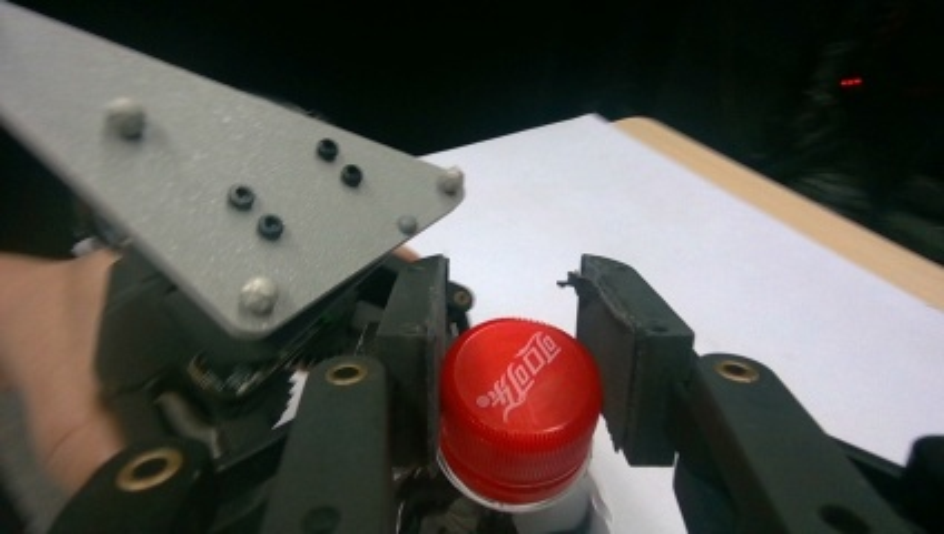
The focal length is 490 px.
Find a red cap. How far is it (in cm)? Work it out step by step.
Pixel: (519, 403)
Edges: (442, 411), (598, 418)
Apparent span = √((598 − 442)² + (418 − 411)²) = 156 px
Physical span ≈ 2.6 cm
Depth = focal length × physical span ÷ apparent span = 490 × 2.6 ÷ 156 = 8.2 cm
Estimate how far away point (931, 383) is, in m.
0.315
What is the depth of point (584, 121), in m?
0.627
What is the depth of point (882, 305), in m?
0.370
